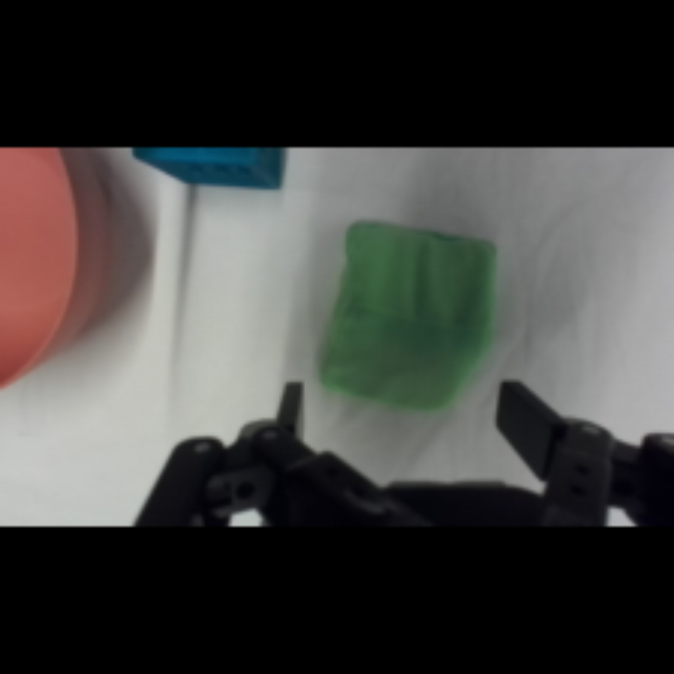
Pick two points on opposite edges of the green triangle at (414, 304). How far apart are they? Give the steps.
Real span ≈ 9.4 cm
Opposite edges: (393, 405), (430, 232)
Span in pixels = sqrt((430 - 393)^2 + (405 - 232)^2) = 177 px
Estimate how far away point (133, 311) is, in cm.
22.4
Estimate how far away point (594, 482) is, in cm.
8.1
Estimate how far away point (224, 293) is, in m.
0.219
